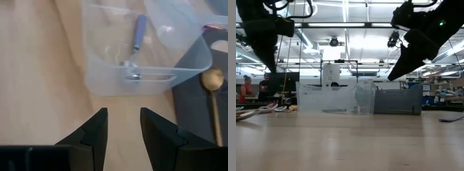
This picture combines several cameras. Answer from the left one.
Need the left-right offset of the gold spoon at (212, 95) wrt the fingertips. About 15.4 centimetres to the right.
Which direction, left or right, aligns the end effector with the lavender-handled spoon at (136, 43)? Right, as far as I can tell.
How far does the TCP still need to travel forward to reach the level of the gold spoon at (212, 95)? 13.4 centimetres along the approach axis.
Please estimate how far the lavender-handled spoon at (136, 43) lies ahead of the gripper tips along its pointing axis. I'd say 17.1 centimetres.
